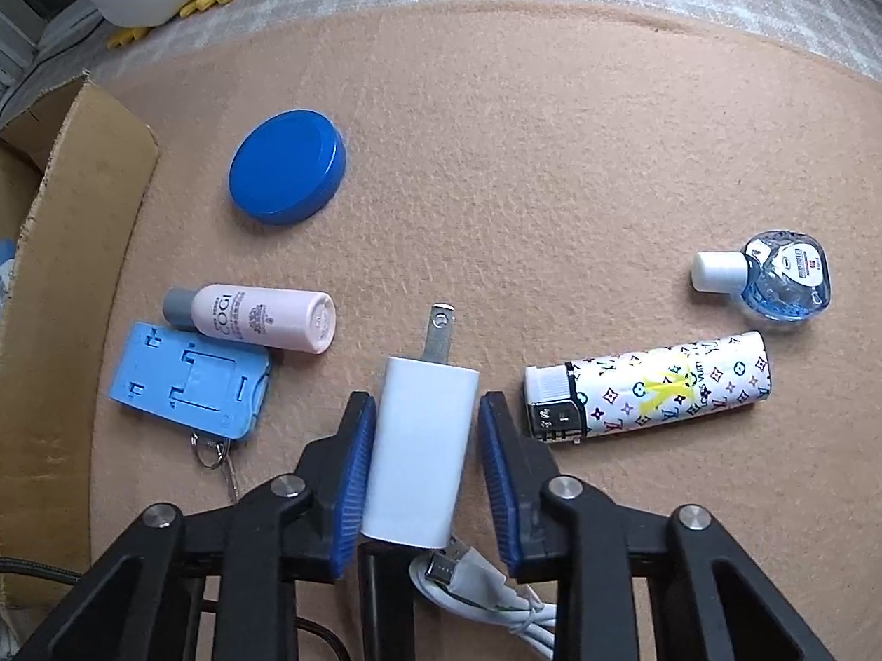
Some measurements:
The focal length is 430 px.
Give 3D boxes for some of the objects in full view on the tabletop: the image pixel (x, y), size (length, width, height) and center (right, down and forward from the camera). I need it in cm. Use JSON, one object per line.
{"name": "pink bottle", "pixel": [303, 321], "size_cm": [7.2, 1.9, 2.0], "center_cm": [-7.1, -0.4, 14.4]}

